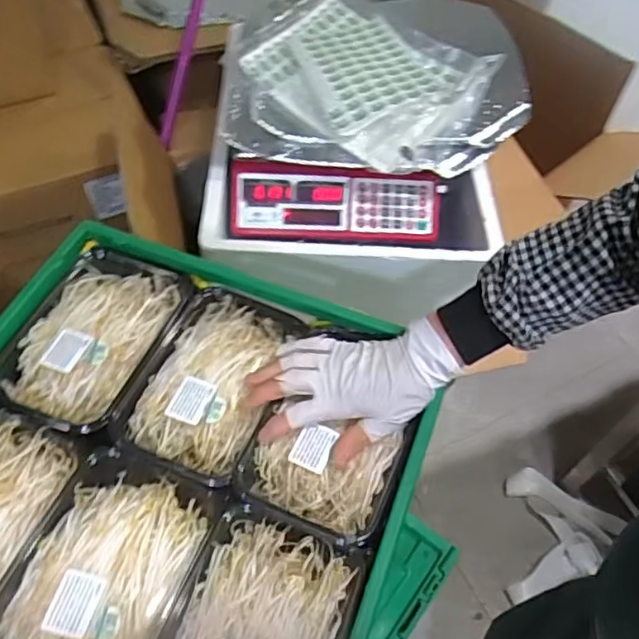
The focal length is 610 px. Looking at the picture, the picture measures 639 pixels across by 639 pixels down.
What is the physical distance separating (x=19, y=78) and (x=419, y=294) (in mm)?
1014

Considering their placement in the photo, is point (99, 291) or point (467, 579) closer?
point (99, 291)

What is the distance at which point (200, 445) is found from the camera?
522 mm

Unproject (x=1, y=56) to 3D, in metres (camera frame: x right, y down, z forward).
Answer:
(-0.647, -0.535, 1.248)

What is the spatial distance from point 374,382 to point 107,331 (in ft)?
0.844

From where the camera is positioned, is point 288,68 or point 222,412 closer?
point 222,412

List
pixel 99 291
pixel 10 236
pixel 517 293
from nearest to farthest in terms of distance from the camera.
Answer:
pixel 517 293 < pixel 99 291 < pixel 10 236

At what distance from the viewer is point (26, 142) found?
1.292m

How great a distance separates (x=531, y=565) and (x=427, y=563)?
0.936 meters

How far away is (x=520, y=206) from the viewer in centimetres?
135.1

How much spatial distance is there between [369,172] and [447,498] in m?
0.968

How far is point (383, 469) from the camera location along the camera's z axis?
51.0 cm

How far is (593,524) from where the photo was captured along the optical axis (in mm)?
1483

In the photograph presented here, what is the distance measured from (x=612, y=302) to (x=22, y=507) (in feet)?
1.589

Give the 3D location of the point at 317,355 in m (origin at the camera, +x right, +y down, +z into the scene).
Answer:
(-0.001, 0.032, 0.534)

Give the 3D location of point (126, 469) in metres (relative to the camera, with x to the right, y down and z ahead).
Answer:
(-0.159, 0.124, 0.507)

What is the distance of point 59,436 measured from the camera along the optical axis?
51.8 cm

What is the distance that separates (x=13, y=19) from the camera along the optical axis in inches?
50.01

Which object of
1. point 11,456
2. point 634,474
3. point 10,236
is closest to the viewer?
point 11,456

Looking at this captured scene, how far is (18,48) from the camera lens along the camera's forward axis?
4.272 feet

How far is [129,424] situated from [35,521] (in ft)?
0.328

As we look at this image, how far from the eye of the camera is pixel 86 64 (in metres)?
1.438

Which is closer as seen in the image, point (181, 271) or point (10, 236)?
point (181, 271)
